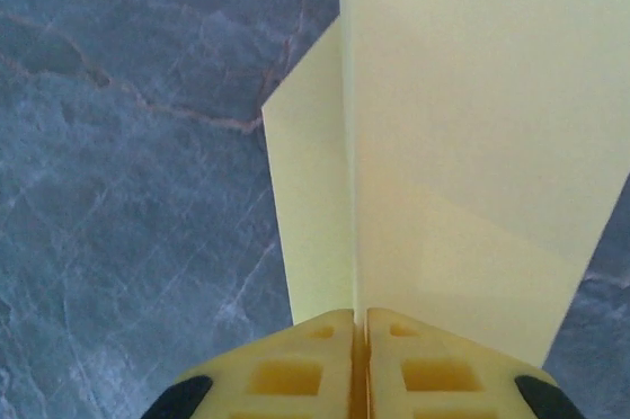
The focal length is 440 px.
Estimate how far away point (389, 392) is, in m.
0.060
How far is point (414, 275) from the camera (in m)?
0.106
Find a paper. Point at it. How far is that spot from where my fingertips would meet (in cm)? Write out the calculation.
Where the fingertips would meet: at (363, 329), depth ~ 9.3 cm
Paper: at (496, 61), depth ~ 12.5 cm
Ahead = object depth - fingertip depth = 12.5 - 9.3 = 3.2 cm
Right of the fingertips ~ 3.8 cm
Down from the fingertips ~ -6.4 cm
Distance = sqrt(ahead**2 + right**2 + down**2) = sqrt(3.2**2 + 3.8**2 + (-6.4)**2) = 8.1 cm
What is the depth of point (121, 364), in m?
0.106
